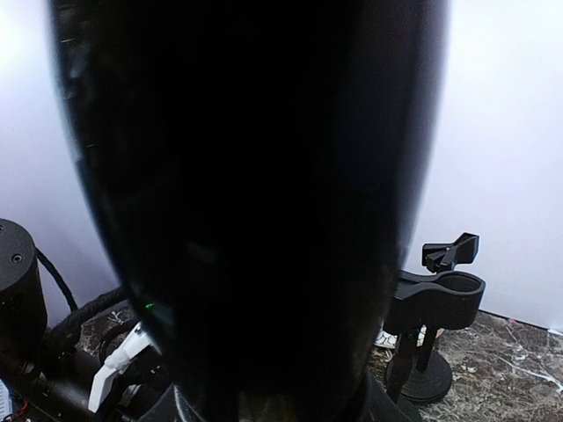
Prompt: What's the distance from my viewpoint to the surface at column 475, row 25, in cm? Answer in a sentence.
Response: The distance between the lens and the surface at column 475, row 25 is 38.9 cm.

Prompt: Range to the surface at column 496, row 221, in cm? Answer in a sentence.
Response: The depth of the surface at column 496, row 221 is 46.7 cm.

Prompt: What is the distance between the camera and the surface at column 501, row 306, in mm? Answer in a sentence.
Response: Along the camera's viewing axis, the surface at column 501, row 306 is 479 mm out.

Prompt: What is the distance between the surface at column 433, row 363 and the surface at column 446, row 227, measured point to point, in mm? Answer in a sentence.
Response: From the surface at column 433, row 363 to the surface at column 446, row 227 it is 285 mm.

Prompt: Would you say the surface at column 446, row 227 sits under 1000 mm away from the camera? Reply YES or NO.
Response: YES

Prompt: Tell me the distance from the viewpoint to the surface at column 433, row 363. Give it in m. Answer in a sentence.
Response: The range from the camera to the surface at column 433, row 363 is 0.382 m.

